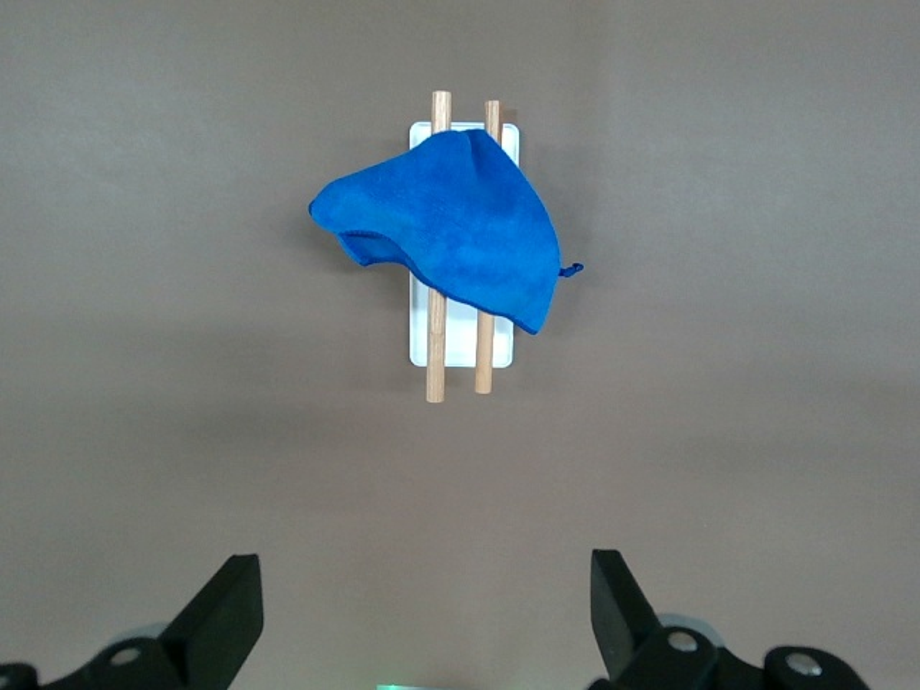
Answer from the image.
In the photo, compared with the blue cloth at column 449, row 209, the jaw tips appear lower.
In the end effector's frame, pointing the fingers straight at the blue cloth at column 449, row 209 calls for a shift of 1 mm left and 144 mm up.
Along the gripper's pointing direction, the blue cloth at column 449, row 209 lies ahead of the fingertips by 256 mm.
